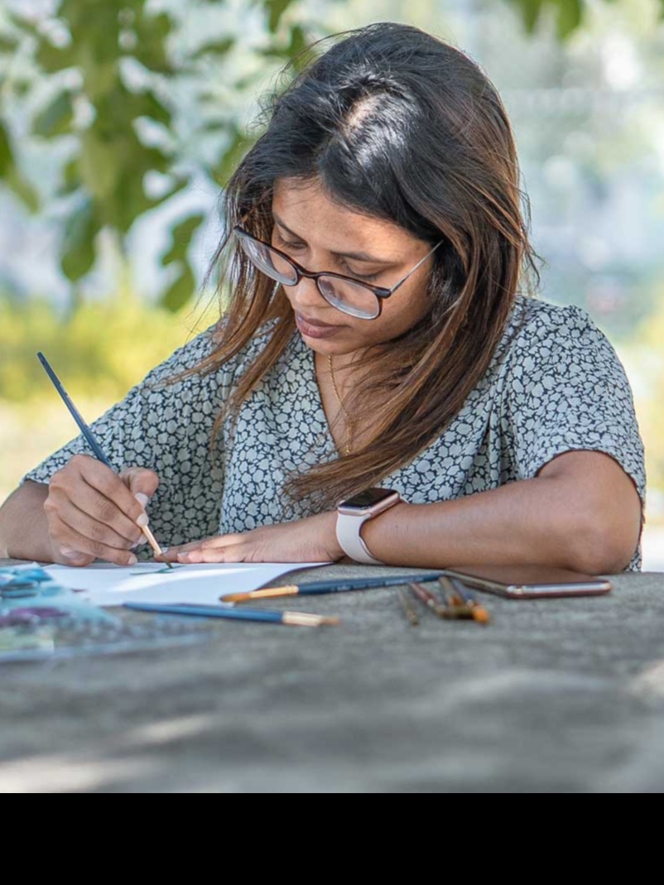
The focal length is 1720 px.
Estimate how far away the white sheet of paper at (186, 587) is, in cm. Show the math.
Edges: (45, 567), (325, 564)
Real size across the view ≈ 31.3 cm
Size in the image = √((325 − 45)² + (567 − 564)²) = 280 px
Distance from the camera = focal length × real size ÷ size in the image = 1720 × 31.3 ÷ 280 = 192.3 cm
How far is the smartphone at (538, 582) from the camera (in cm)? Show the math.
Edges: (460, 583), (612, 584)
Real size across the view ≈ 16.5 cm
Size in the image = √((612 − 460)² + (584 − 583)²) = 152 px
Distance from the camera = focal length × real size ÷ size in the image = 1720 × 16.5 ÷ 152 = 186.7 cm
